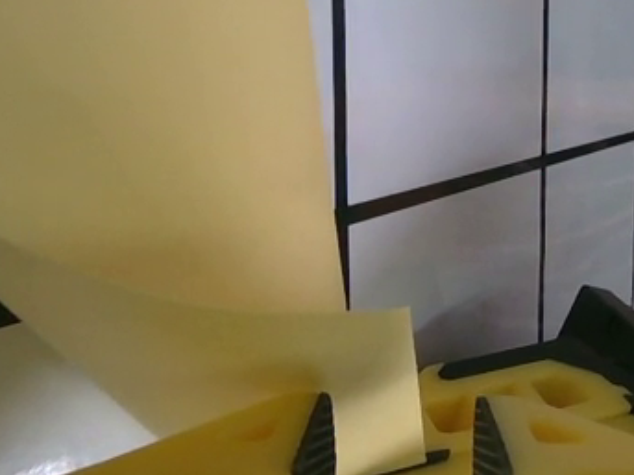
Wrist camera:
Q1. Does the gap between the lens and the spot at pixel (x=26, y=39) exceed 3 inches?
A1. Yes.

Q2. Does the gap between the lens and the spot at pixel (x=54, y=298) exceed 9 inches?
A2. No.

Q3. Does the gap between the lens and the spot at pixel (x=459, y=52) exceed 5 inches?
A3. Yes.

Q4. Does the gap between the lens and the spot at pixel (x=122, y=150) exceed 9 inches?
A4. No.

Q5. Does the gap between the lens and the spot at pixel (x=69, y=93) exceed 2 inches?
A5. Yes.

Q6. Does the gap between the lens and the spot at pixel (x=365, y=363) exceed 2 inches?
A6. Yes.

